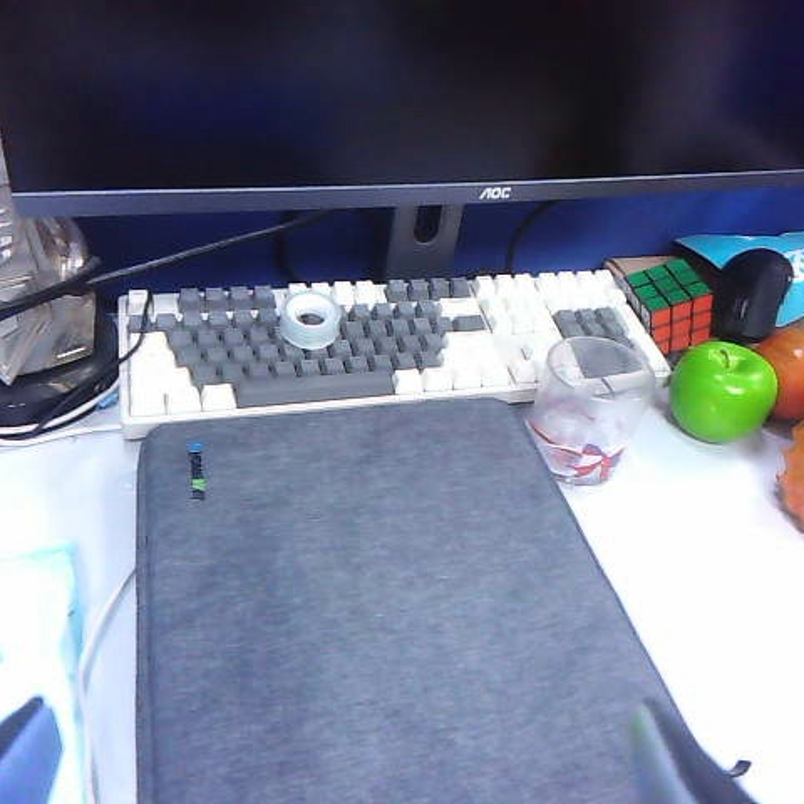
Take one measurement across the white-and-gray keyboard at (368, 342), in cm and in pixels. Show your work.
True size: about 42.5 cm
Edges: (123, 366), (635, 317)
Apparent size = sqrt((635 - 123)^2 + (366 - 317)^2) = 514 px
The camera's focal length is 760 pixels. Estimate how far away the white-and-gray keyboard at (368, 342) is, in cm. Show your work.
Depth = focal length * true size / apparent size = 760 * 42.5 / 514 = 62.8 cm
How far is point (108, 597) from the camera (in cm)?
44.2
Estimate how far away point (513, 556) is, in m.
0.478
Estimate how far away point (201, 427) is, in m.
0.519
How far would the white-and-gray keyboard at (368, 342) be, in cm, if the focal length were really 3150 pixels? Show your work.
Depth = focal length * true size / apparent size = 3150 * 42.5 / 514 = 260.5 cm
